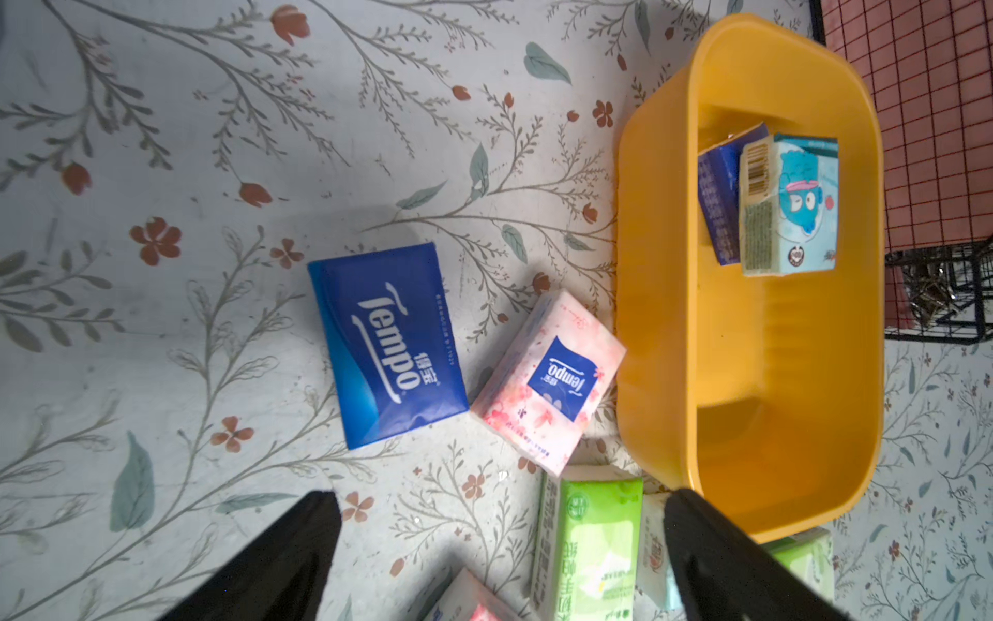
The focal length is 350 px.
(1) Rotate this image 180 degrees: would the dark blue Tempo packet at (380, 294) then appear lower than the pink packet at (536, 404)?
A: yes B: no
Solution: A: yes
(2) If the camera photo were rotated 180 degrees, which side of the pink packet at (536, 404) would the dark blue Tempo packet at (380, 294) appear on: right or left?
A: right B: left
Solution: A: right
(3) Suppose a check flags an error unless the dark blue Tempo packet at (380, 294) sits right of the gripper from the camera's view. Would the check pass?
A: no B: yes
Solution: A: no
